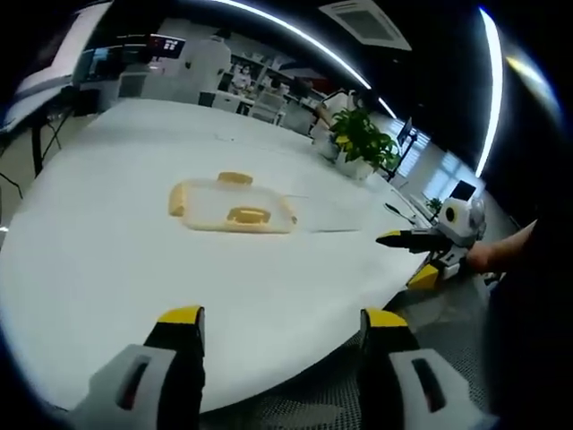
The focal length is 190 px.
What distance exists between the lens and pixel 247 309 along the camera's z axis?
0.175m

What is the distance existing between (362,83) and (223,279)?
612.6cm

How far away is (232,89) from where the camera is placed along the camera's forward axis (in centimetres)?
408.9

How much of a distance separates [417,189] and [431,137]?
175.0cm

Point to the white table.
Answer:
(107, 268)

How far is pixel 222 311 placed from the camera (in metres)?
0.161

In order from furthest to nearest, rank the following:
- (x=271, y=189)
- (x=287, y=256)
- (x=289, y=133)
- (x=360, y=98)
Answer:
(x=360, y=98) → (x=289, y=133) → (x=271, y=189) → (x=287, y=256)

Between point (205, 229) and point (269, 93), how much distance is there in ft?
9.869

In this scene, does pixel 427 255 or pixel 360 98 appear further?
pixel 360 98

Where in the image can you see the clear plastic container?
[234,204]

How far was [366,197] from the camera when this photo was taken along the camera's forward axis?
2.387ft

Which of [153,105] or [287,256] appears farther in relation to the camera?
[153,105]

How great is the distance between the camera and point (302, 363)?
14.9 centimetres

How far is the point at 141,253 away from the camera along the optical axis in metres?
0.159

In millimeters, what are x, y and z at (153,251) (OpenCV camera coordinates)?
(-143, 32, 170)

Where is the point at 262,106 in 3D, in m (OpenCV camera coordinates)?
(-0.334, -1.835, 2.581)

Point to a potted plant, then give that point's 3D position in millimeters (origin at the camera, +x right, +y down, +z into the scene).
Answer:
[362, 139], at (354, -374, 745)

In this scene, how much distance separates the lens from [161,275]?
156mm

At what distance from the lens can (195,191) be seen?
280 mm

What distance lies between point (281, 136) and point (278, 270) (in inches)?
34.32
